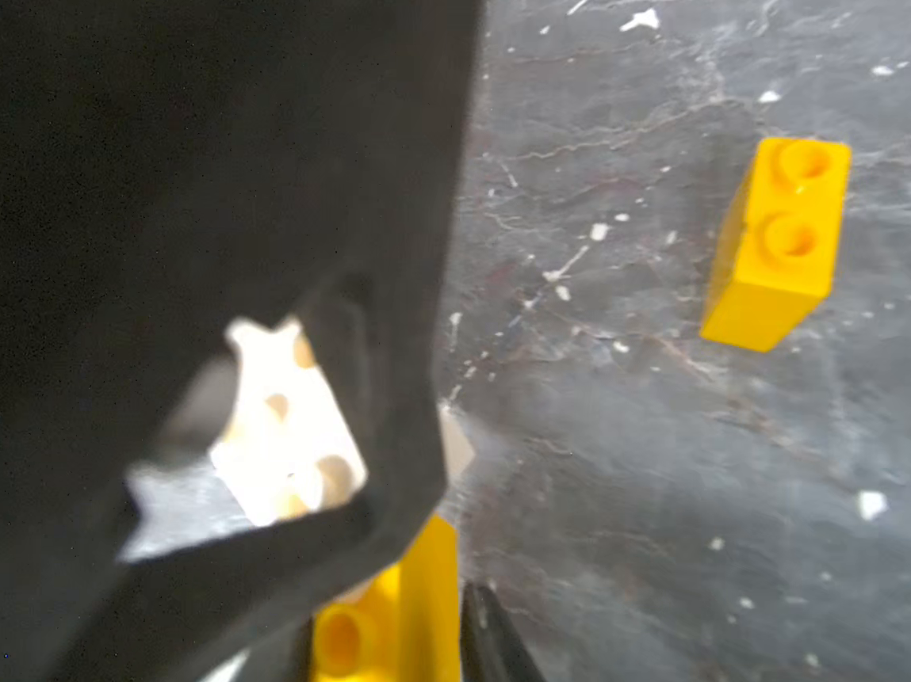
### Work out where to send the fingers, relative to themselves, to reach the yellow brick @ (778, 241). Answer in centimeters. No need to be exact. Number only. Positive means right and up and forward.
[7, 5, 4]

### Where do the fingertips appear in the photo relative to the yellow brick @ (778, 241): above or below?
below

